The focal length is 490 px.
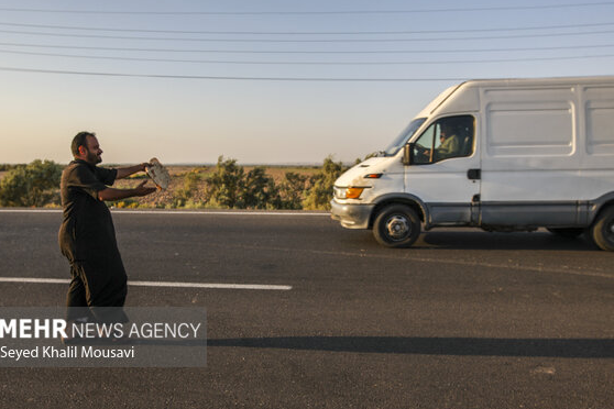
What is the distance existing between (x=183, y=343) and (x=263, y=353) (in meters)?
0.73

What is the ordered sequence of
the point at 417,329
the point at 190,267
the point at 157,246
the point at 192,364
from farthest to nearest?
the point at 157,246
the point at 190,267
the point at 417,329
the point at 192,364

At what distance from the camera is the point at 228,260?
7267mm

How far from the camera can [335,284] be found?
5.95 meters

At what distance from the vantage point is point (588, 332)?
4342 millimetres

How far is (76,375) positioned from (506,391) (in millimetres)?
3028

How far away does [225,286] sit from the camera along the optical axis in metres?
5.90

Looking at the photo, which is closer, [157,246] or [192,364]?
[192,364]

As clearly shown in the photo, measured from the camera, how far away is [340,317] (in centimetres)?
479

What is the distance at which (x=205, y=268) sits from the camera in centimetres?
677

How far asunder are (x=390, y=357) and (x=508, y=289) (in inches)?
98.2

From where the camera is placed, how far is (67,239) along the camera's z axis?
375cm

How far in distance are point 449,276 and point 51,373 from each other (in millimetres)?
4581

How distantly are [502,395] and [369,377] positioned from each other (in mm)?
888

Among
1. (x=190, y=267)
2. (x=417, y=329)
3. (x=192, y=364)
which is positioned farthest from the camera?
(x=190, y=267)

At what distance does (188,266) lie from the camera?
22.7 feet

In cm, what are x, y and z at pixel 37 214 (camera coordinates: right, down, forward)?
(-656, 26, 1186)

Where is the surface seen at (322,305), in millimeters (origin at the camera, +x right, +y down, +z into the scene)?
(169, 1066, 5166)

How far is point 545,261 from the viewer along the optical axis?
22.9 feet

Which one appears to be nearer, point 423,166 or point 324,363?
point 324,363

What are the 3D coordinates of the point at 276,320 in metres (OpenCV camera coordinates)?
(-0.29, 1.12, 4.72)

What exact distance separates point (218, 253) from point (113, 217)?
190 inches

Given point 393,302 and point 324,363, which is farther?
point 393,302
